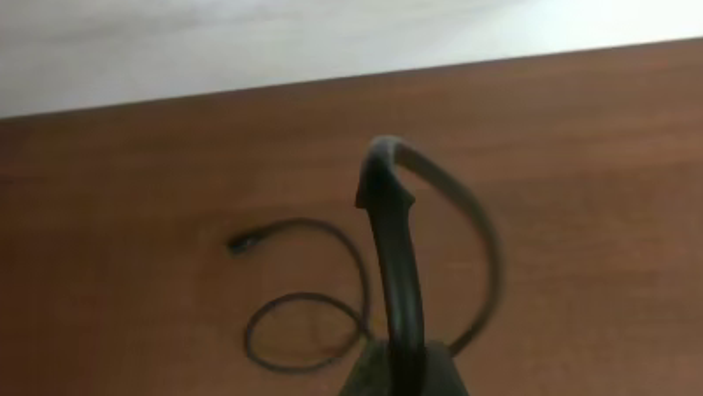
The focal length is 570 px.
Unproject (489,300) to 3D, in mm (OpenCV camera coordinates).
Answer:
(133, 98, 536)

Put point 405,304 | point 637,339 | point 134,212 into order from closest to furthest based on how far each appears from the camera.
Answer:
point 405,304, point 637,339, point 134,212

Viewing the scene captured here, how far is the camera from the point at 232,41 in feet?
1.98

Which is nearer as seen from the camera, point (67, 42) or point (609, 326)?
point (609, 326)

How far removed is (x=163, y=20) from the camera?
1.874ft

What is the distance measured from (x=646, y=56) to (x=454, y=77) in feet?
0.71

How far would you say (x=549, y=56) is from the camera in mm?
621

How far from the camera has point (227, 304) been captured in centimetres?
59.0

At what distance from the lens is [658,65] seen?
59.0cm

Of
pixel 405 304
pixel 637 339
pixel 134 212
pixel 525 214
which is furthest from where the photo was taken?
pixel 134 212

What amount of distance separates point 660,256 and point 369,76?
0.37 m

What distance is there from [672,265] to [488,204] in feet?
0.60

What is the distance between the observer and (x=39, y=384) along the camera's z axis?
600mm

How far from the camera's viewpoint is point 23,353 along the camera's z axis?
0.62 meters

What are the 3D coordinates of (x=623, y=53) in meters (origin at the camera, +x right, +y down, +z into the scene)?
(0.307, -0.163, 0.605)

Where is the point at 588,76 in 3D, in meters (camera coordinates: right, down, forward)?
(0.264, -0.136, 0.603)

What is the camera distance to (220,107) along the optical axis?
683mm

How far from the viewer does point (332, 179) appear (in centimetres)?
61.9

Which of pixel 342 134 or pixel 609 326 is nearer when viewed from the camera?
pixel 609 326

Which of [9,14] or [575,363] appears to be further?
[9,14]

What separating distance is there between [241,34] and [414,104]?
19.8cm

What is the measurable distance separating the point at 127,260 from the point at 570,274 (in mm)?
456

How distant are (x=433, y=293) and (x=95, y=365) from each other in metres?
0.34
